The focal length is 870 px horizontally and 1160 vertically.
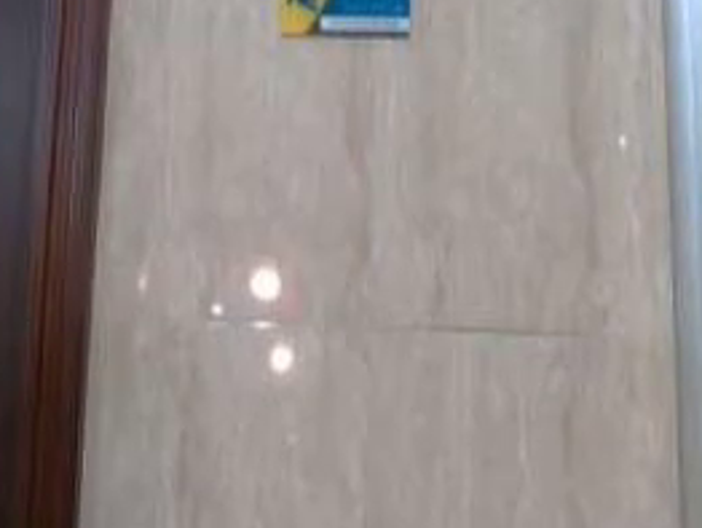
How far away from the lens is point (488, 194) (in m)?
0.758

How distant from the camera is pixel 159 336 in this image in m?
0.717

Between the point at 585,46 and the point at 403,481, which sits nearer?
the point at 403,481

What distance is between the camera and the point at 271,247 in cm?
74.0

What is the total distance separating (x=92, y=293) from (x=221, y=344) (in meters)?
0.114

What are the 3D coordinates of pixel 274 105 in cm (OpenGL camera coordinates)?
(-6.9, 10.1, -77.6)

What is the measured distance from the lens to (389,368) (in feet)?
2.345

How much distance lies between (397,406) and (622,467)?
0.179m

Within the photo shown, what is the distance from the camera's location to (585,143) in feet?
2.531

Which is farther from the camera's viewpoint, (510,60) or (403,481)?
(510,60)

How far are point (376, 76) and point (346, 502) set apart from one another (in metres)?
0.281

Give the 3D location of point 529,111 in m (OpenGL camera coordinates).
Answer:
(0.148, 0.095, -0.779)

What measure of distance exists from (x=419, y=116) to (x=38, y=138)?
330 mm

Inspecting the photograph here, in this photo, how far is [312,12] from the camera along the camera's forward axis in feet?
2.627

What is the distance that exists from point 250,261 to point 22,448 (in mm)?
221

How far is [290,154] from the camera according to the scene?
0.764 m

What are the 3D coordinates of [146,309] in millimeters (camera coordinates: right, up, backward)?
(-173, -29, -723)

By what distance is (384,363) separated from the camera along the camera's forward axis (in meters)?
0.716

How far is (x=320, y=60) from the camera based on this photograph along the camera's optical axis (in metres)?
0.788

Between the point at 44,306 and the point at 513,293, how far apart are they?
0.388m
